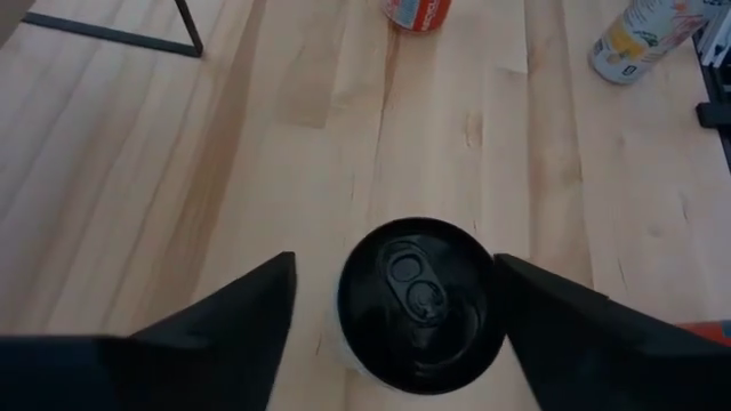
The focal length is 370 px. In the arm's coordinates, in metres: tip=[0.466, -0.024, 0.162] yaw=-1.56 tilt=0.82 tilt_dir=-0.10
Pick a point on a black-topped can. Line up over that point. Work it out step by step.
Black-topped can: pixel (422, 299)
Spot straight below the gripper: (396, 283)
Offset right in the picture ≈ 0.008 m
Offset up in the picture ≈ -0.004 m
Picture right, in the arm's axes = (cos(yaw), sin(yaw)) = (cos(-1.56), sin(-1.56)) = (0.011, -1.000)
Picture up, in the arm's axes = (-sin(yaw), cos(yaw)) = (1.000, 0.011)
Move = offset right × picture right + offset up × picture up = 0.008 × (0.011, -1.000) + (-0.004) × (1.000, 0.011) = (-0.004, -0.008) m
New position = tip + move = (0.466, -0.024) + (-0.004, -0.008) = (0.462, -0.032) m
Length of the move = √((-0.004)² + (-0.008)²) = 0.009 m
Lined up before the move (within 0.02 m)? 0.009 < 0.02, so yes
